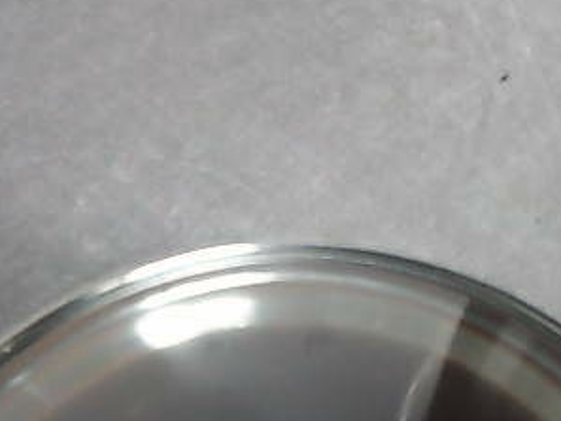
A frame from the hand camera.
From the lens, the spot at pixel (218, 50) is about 443 millimetres away.
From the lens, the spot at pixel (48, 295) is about 349 millimetres away.
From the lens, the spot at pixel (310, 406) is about 174 millimetres away.
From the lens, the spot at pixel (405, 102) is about 419 millimetres away.
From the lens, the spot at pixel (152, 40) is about 448 millimetres away.
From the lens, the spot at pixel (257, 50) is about 443 millimetres away.
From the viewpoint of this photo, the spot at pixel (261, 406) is 173 millimetres away.
